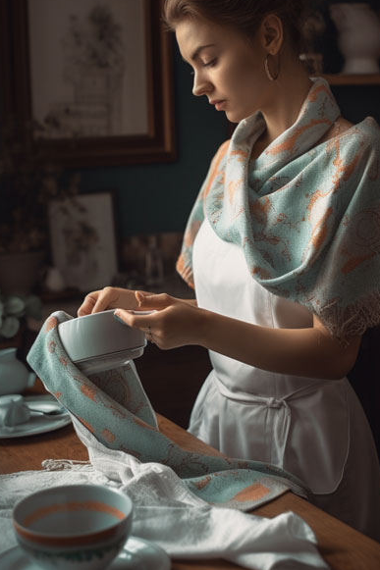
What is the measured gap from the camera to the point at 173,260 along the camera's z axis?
3.21 metres

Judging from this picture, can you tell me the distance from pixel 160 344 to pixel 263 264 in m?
0.33

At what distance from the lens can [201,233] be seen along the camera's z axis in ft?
5.98

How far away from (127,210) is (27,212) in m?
0.44

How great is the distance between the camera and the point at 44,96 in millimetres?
2925

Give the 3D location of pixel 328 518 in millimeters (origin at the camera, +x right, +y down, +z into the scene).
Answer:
(176, 297, 1066)

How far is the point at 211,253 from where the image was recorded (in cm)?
173

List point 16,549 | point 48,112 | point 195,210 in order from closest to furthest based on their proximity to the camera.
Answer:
point 16,549 < point 195,210 < point 48,112

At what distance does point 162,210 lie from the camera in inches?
126

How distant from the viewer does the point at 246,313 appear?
1636 millimetres

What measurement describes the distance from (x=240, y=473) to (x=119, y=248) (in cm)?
201

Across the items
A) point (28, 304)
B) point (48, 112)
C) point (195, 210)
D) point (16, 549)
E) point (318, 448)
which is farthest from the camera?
point (48, 112)

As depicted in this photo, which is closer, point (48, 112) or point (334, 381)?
point (334, 381)

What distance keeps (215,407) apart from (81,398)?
0.58m

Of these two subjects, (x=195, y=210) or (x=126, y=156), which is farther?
(x=126, y=156)

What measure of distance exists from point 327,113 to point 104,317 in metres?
0.67

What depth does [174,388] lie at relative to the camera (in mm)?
2634

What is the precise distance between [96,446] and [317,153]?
711 millimetres

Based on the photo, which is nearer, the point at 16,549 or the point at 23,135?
the point at 16,549

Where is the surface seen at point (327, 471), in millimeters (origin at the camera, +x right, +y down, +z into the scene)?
(259, 351, 1575)

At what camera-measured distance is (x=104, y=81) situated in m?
3.02

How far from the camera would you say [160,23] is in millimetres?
3069

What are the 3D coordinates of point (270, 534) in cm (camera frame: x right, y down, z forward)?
(9, 28, 93)
